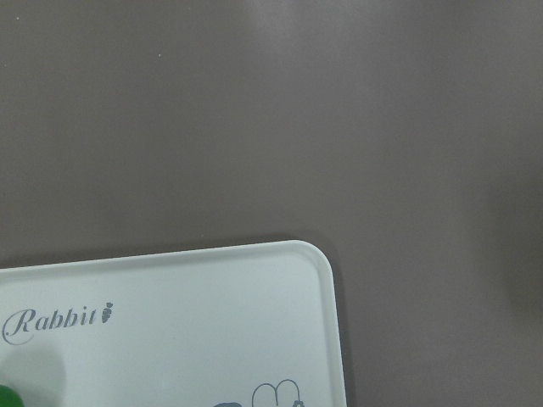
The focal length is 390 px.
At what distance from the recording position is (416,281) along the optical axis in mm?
374

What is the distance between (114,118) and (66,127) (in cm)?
4.0

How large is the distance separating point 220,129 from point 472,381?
0.34 meters

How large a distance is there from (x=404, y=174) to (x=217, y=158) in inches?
7.05

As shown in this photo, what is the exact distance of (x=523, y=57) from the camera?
1.352ft

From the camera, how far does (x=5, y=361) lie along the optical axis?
31.5 cm

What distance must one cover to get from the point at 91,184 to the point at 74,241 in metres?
0.05

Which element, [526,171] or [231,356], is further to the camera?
[526,171]

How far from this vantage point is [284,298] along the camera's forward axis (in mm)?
350

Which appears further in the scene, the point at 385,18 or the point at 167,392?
the point at 385,18

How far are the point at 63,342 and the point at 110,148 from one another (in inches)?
6.52

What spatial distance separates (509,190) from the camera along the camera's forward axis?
397 mm

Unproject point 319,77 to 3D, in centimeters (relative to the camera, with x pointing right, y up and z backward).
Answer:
(4.5, 12.2, -37.6)

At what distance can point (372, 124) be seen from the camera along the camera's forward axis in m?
0.38

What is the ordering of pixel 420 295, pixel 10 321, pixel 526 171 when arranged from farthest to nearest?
pixel 526 171 > pixel 420 295 > pixel 10 321

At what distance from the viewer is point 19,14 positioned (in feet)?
1.12

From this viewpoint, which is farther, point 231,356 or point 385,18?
point 385,18

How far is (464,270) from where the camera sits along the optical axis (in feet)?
1.25

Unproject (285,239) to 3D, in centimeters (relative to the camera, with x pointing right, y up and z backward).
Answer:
(1.2, -3.1, -35.9)

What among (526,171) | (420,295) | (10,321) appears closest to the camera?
(10,321)

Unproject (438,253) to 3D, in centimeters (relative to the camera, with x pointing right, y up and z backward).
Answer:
(16.0, -4.6, -38.0)

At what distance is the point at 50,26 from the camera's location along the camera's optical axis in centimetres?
34.4

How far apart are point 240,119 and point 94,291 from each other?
0.20m
